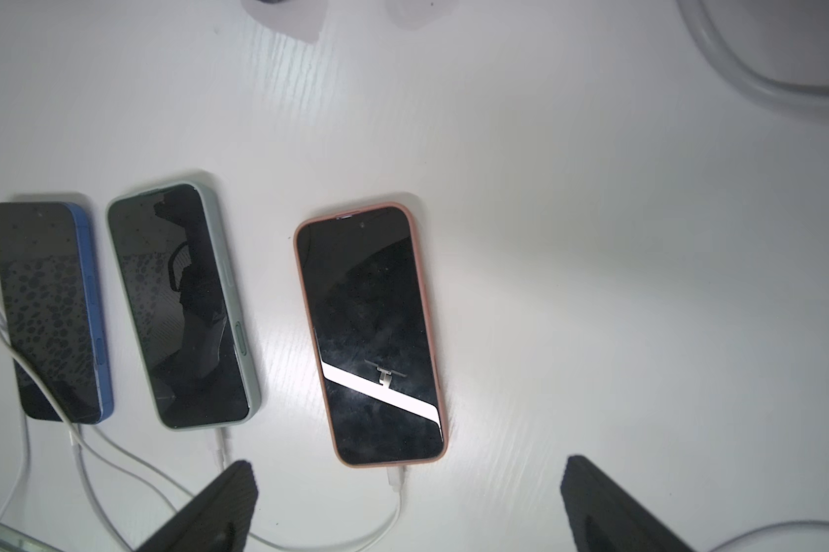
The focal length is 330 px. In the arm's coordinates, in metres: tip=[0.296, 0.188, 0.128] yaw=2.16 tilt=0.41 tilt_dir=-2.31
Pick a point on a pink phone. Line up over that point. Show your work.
Pink phone: at (369, 333)
Spot straight below the gripper: (426, 368)
Offset right in the picture ~ -0.034 m
Offset up in the picture ~ 0.019 m
Picture right, in the arm's axes = (cos(yaw), sin(yaw)) = (cos(2.16), sin(2.16)) = (-0.556, 0.831)
Picture up, in the arm's axes = (-sin(yaw), cos(yaw)) = (-0.831, -0.556)
Move = offset right * picture right + offset up * picture up = -0.034 * (-0.556, 0.831) + 0.019 * (-0.831, -0.556) = (0.003, -0.039) m
New position = tip + move = (0.296, 0.188) + (0.003, -0.039) = (0.299, 0.149) m
Distance to move = sqrt(0.003**2 + (-0.039)**2) = 0.039 m
Lined up before the move (within 0.02 m)? 0.039 >= 0.02, so no
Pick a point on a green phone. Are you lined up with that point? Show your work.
Green phone: at (182, 306)
Spot straight below the gripper: (426, 368)
Offset right in the picture ~ -0.159 m
Offset up in the picture ~ 0.032 m
Picture right, in the arm's axes = (cos(yaw), sin(yaw)) = (cos(2.16), sin(2.16)) = (-0.556, 0.831)
Picture up, in the arm's axes = (-sin(yaw), cos(yaw)) = (-0.831, -0.556)
Move = offset right * picture right + offset up * picture up = -0.159 * (-0.556, 0.831) + 0.032 * (-0.831, -0.556) = (0.062, -0.150) m
New position = tip + move = (0.296, 0.188) + (0.062, -0.150) = (0.358, 0.038) m
Distance to move = sqrt(0.062**2 + (-0.150)**2) = 0.162 m
Lined up (within 0.02 m)? 0.162 >= 0.02, so no
